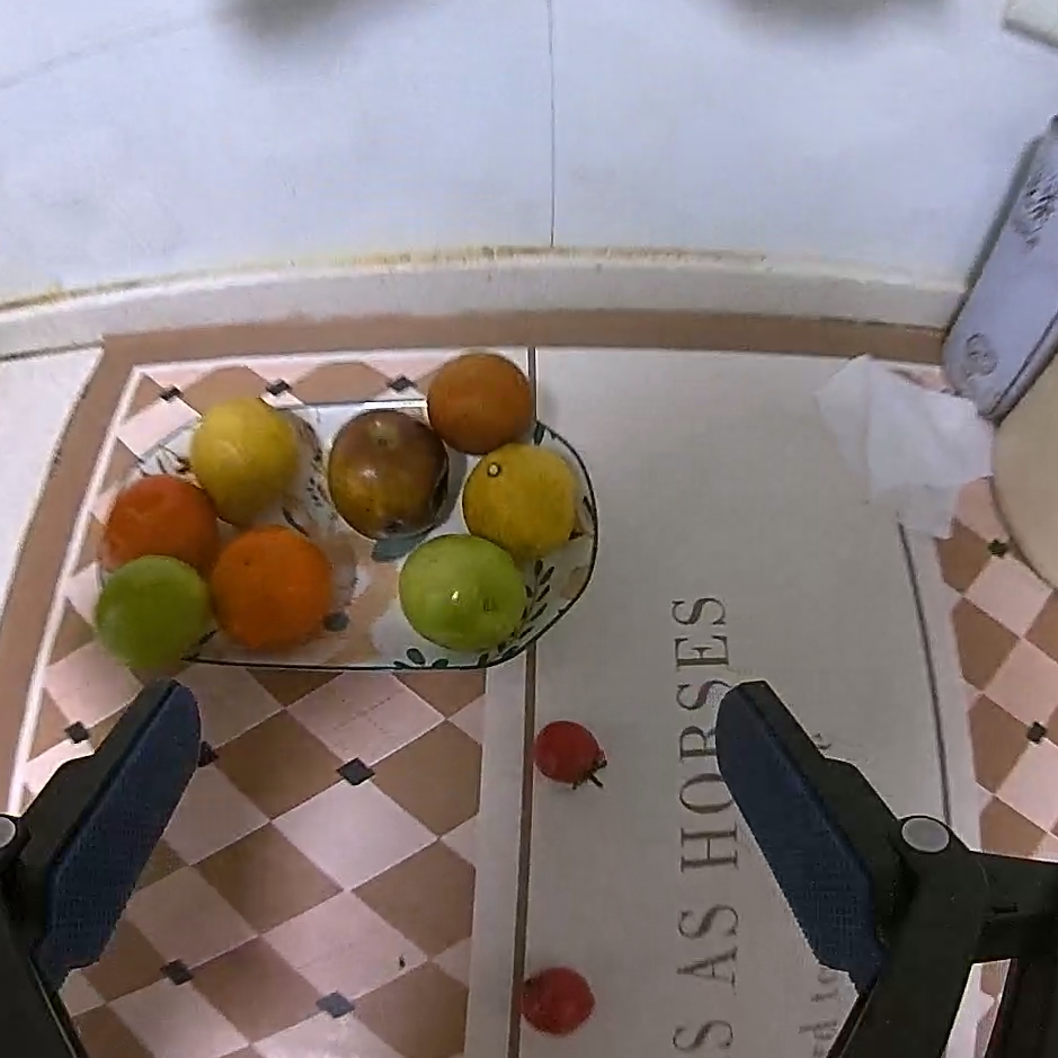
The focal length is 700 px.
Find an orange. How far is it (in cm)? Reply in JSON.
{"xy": [268, 583], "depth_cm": 31.2}
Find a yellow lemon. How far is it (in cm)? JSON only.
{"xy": [518, 500], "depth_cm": 31.6}
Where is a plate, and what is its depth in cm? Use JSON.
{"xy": [369, 633], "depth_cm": 34.1}
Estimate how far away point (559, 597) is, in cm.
32.7
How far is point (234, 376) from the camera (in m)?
0.45
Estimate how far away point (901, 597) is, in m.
0.33
